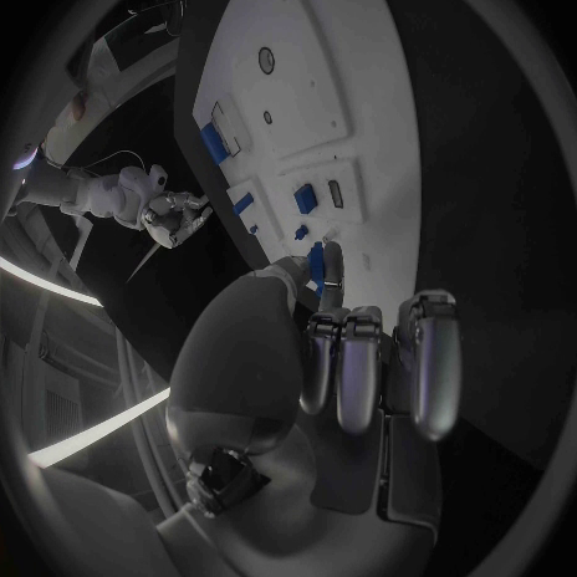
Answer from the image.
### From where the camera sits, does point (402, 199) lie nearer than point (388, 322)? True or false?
true

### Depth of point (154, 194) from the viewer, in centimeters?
27.3cm

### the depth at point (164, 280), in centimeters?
108.0cm

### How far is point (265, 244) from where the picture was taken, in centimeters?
41.8cm

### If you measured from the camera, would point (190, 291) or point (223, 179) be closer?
point (223, 179)

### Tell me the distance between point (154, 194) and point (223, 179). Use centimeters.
17.6cm

